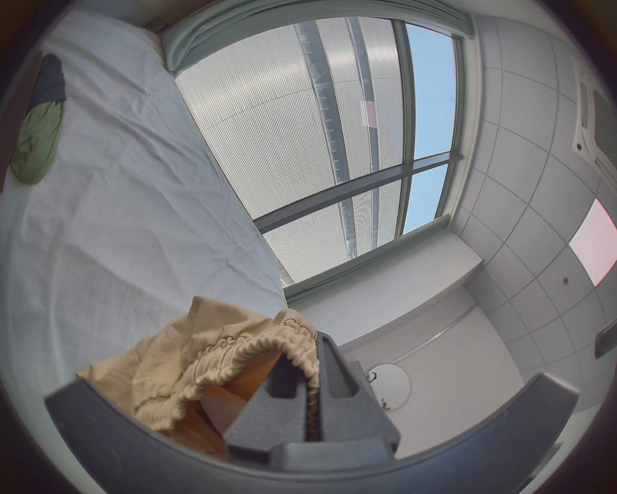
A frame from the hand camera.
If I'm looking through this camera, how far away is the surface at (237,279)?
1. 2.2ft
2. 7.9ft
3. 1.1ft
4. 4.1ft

1

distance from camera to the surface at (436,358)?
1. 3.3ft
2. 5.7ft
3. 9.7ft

2

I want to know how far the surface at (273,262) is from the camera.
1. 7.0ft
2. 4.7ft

2

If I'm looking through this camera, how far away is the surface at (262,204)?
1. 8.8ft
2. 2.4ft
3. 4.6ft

3

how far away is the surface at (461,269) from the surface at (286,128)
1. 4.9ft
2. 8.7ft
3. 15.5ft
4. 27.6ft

2

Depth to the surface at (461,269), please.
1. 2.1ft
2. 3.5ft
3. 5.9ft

3

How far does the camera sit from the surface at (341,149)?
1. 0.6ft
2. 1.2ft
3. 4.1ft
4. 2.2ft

3

